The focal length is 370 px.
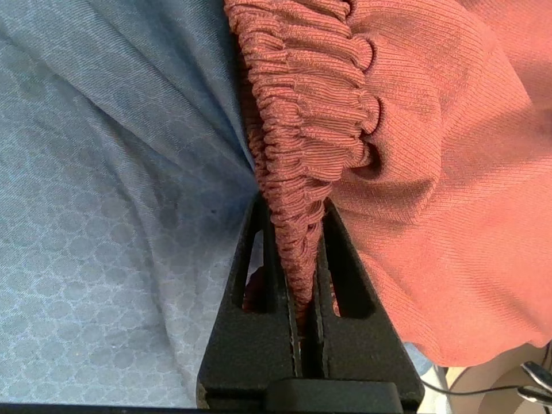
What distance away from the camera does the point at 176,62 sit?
0.107 meters

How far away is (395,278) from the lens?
0.166 metres

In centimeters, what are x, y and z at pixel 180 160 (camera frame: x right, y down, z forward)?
(-3.1, -1.5, 11.9)

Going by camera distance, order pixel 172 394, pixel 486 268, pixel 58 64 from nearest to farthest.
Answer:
pixel 58 64
pixel 172 394
pixel 486 268

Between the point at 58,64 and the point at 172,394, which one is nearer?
the point at 58,64

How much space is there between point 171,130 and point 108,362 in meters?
0.083

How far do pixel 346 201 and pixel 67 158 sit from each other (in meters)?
0.094

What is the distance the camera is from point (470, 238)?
0.597ft

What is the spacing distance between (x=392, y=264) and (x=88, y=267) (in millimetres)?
118

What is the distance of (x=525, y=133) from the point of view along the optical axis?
18.7 cm

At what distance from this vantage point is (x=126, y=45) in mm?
102

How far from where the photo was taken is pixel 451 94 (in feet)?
0.509

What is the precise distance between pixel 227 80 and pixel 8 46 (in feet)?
0.194

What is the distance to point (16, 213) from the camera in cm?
10.4

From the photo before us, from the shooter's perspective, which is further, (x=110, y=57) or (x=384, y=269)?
(x=384, y=269)

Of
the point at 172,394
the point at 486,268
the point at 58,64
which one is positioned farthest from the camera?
the point at 486,268

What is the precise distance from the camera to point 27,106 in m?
0.102

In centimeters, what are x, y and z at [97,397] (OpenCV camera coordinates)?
(-6.4, 6.8, 12.9)

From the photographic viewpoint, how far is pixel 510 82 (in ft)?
0.554

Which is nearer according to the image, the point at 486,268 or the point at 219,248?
the point at 219,248

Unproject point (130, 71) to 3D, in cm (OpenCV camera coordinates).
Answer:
(-4.1, -3.8, 10.4)

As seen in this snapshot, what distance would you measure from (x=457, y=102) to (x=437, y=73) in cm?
1.9

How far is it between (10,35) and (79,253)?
2.45 inches
